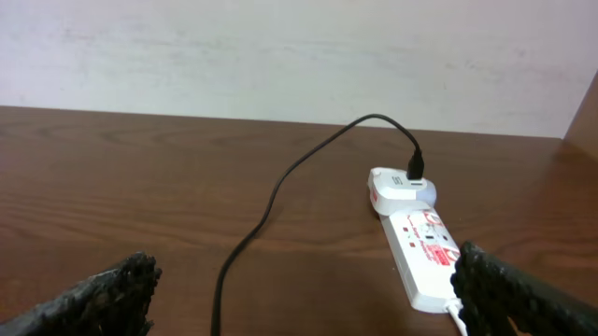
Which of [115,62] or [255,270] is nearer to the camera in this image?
[255,270]

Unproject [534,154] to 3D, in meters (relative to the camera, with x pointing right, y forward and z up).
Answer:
(0.432, 0.544, 0.022)

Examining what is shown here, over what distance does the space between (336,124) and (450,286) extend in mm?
415

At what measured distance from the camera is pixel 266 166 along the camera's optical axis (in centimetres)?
46.3

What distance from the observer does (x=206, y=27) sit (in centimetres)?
53.2

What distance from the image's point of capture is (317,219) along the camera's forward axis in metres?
0.367

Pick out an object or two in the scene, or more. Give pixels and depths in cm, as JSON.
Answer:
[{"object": "pale wall", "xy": [280, 47], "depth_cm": 54.9}]

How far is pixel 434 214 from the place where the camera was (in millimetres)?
339

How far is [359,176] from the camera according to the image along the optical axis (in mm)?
452

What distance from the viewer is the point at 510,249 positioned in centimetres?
33.8

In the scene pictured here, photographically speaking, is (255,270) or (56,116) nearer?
(255,270)

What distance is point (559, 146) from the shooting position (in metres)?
0.580

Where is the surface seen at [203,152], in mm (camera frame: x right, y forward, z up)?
(-150, 490, 23)

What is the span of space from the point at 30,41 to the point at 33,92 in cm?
10.2

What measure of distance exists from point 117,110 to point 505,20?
0.746 meters

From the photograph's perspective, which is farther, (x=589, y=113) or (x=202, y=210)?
(x=589, y=113)

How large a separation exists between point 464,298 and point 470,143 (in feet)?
1.847

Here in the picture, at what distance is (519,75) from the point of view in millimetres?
571
